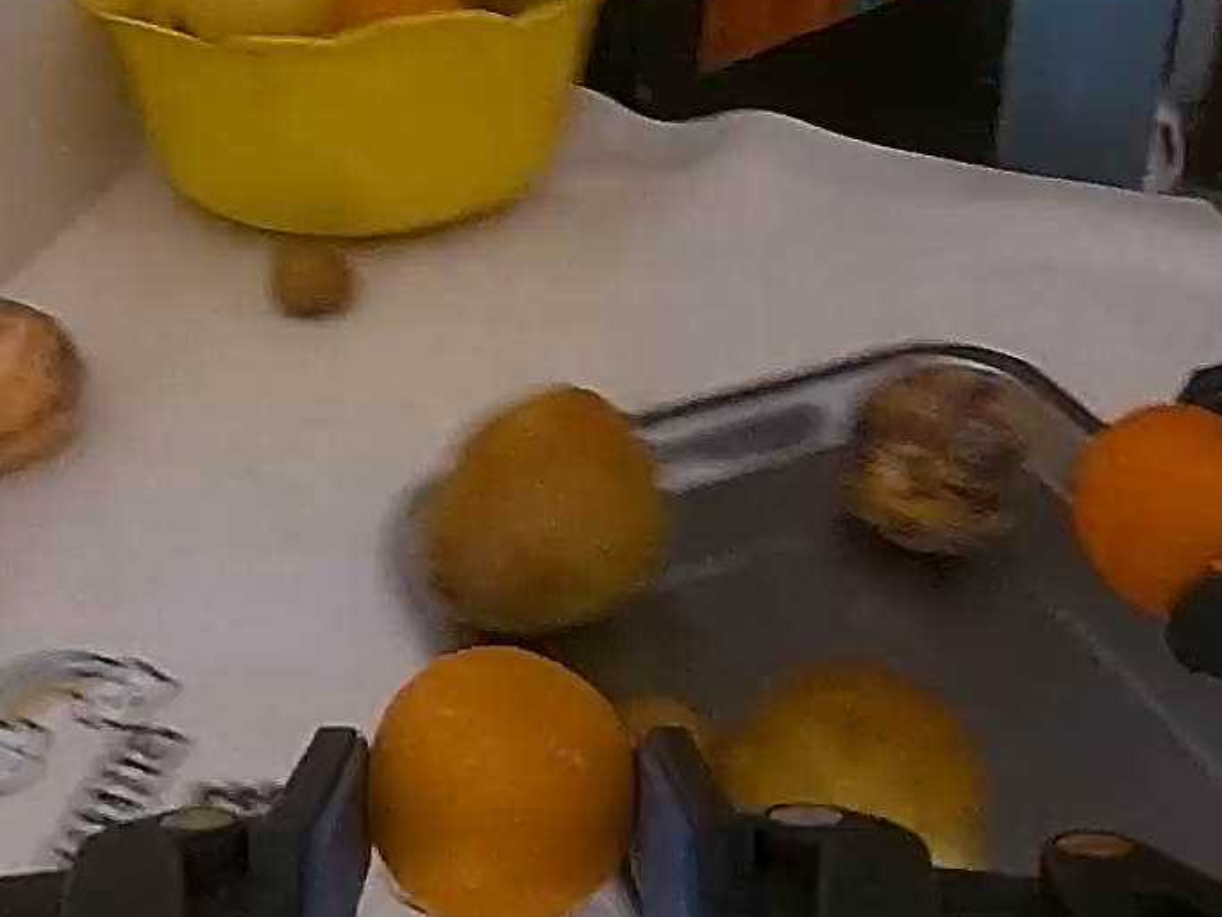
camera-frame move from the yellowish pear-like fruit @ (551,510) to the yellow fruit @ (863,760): 5.1cm to the right, 4.0cm down and 7.6cm back
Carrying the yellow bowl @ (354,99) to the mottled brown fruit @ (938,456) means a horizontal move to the right in the frame.
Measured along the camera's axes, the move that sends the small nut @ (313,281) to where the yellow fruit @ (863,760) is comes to 12.6cm to the right, 10.9cm down and 22.9cm back.
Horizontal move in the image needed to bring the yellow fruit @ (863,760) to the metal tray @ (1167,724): right.
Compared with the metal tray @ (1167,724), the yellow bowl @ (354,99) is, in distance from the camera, farther.
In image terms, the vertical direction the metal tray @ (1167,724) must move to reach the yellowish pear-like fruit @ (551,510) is up.
